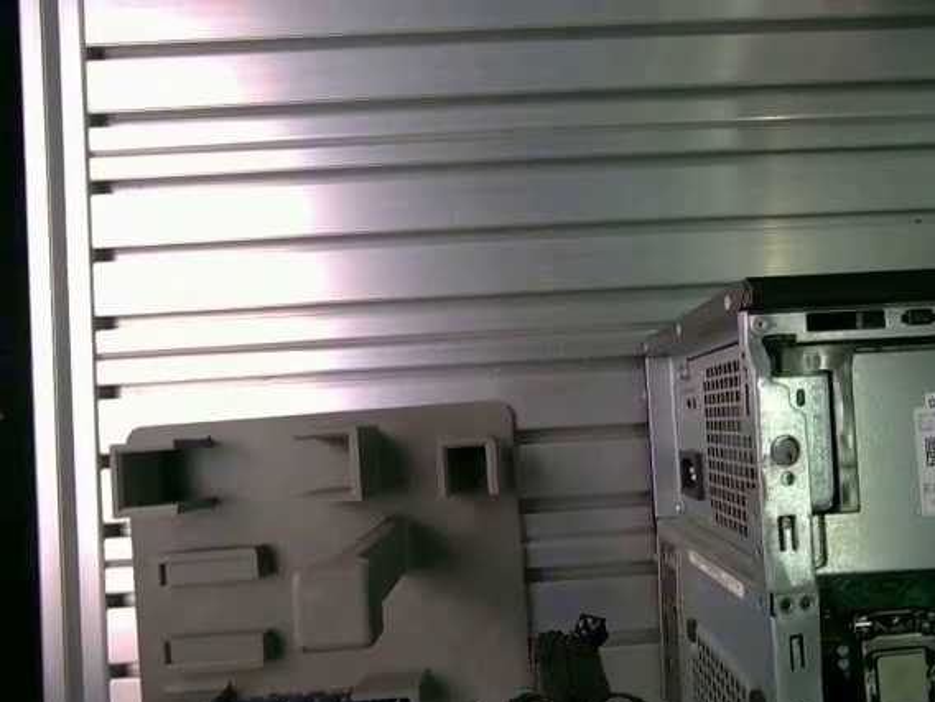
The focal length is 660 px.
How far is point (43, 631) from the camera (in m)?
0.367
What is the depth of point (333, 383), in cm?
37.6
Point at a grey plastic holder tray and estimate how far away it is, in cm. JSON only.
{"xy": [313, 643], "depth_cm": 22.8}
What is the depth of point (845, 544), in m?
0.222
